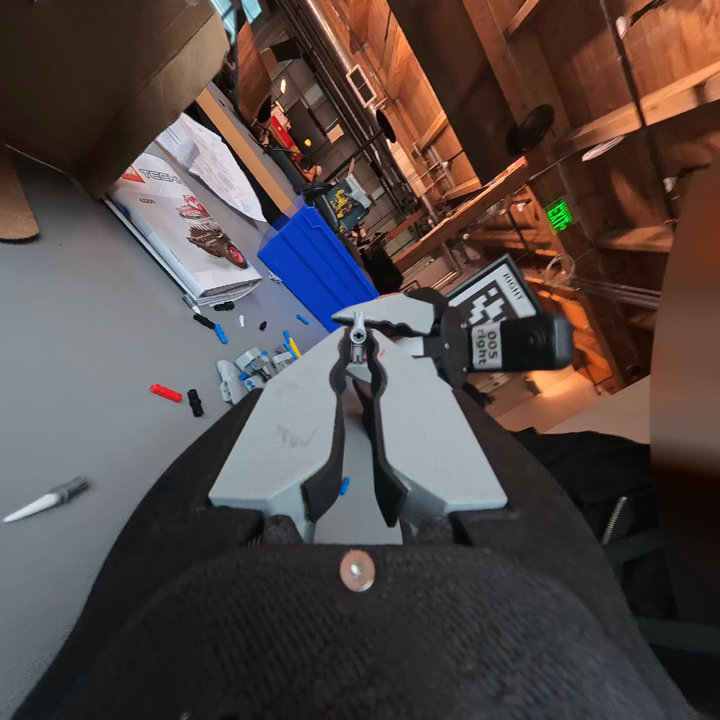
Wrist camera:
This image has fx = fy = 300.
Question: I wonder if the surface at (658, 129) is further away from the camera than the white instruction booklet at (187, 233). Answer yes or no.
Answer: Yes

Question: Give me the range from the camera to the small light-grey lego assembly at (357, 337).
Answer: In this image, the depth of the small light-grey lego assembly at (357, 337) is roughly 13.5 cm.

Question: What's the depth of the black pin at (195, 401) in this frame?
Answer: In camera coordinates, the black pin at (195, 401) has a depth of 17.1 cm.

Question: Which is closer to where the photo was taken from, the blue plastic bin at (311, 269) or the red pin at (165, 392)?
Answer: Between the blue plastic bin at (311, 269) and the red pin at (165, 392), the one that comes first in depth is the red pin.

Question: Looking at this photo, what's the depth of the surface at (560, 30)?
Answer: Seen from the camera, the surface at (560, 30) lies at a depth of 284.8 cm.

